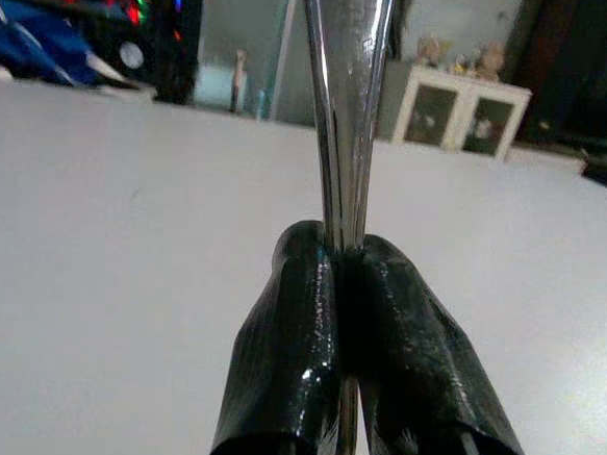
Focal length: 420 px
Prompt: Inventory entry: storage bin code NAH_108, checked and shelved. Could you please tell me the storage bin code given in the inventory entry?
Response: NAH_108

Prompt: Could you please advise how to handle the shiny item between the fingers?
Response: Grip it firmly so it doesn't slip.

Prompt: Tell me whether the metal utensil seen at (349, 97) is closer to the camera than the spot at (559, 447). Reply YES or NO.
Response: YES

Prompt: The spot at (347, 453) — depth?
Response: 7.8 cm

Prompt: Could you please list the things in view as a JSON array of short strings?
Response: ["shiny metal utensil", "black gripper fingers", "white tabletop", "white cabinet with dark door panels", "ornaments on the cabinet", "blue item", "small colored lights"]

Prompt: Let me know whether the spot at (346, 150) is farther from the camera than 10 cm. Reply YES or NO.
Response: NO

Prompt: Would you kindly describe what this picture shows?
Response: A gripper with two black fingers holds a shiny metal utensil upright over a white surface, with a blurry room containing a white cabinet in the background.

Prompt: In the actual world, the spot at (579, 427) is how far from the metal utensil seen at (349, 97)?
Response: 21.9 cm

